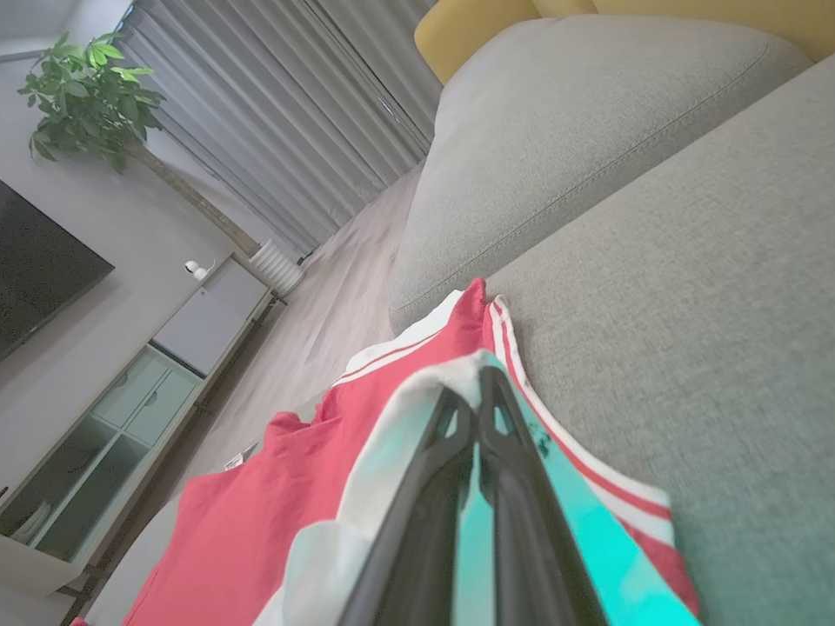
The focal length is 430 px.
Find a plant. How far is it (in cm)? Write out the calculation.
Position in the image: (90, 96)
Endpoints: (24, 86), (154, 109)
Size in the image = √((154 − 24)² + (109 − 86)²) = 132 px
Real size ≈ 71.0 cm
Depth = focal length × real size ÷ size in the image = 430 × 71.0 ÷ 132 = 231.3 cm
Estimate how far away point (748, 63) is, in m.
0.397
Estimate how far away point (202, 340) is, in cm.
232.0
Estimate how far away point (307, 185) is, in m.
3.499
